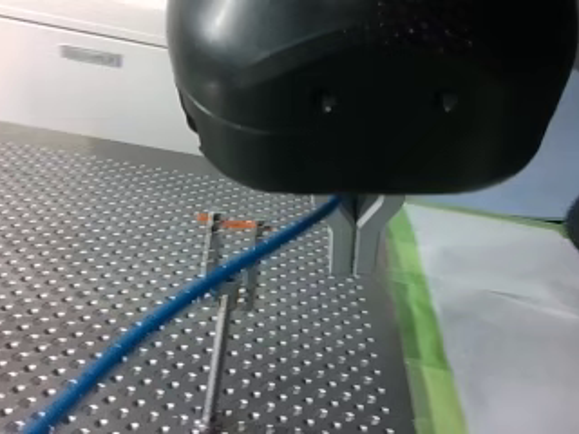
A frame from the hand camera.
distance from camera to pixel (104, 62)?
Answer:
1157 millimetres.
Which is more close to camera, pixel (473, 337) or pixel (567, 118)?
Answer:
Pixel (473, 337).
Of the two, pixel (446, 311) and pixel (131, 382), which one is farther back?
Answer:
Pixel (446, 311).
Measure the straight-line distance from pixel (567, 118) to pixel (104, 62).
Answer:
920 millimetres.
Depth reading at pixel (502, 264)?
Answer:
670 millimetres.
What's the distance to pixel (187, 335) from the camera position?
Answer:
451 millimetres.
